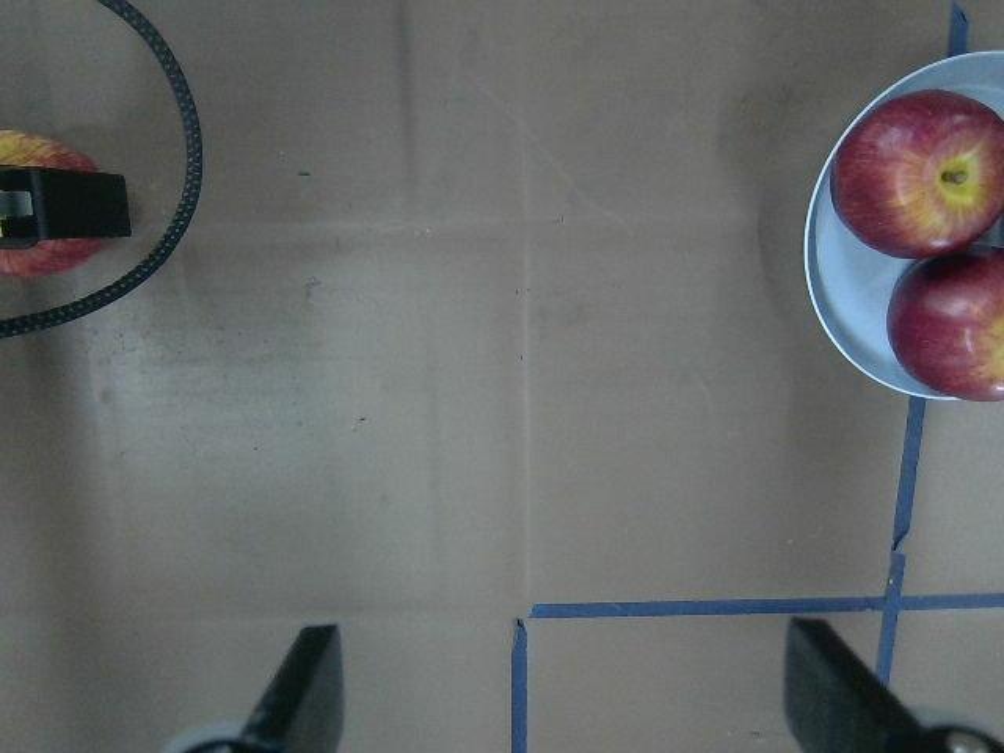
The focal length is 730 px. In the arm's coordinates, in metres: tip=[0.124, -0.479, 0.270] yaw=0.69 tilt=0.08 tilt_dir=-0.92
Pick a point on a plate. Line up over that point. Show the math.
Plate: pixel (852, 278)
Spot straight below the gripper: (529, 395)
Error right in the picture ≈ 0.182 m
Error up in the picture ≈ 0.066 m
Picture right, in the arm's axes = (cos(yaw), sin(yaw)) = (cos(0.69), sin(0.69)) = (0.771, 0.637)
Picture up, in the arm's axes = (-sin(yaw), cos(yaw)) = (-0.637, 0.771)
Move = error right × picture right + error up × picture up = 0.182 × (0.771, 0.637) + 0.066 × (-0.637, 0.771) = (0.098, 0.167) m
New position = tip + move = (0.124, -0.479) + (0.098, 0.167) = (0.222, -0.312) m
Length of the move = √(0.098² + 0.167²) = 0.194 m
Lined up before moving (within 0.02 m)? 0.194 ≥ 0.02, so no
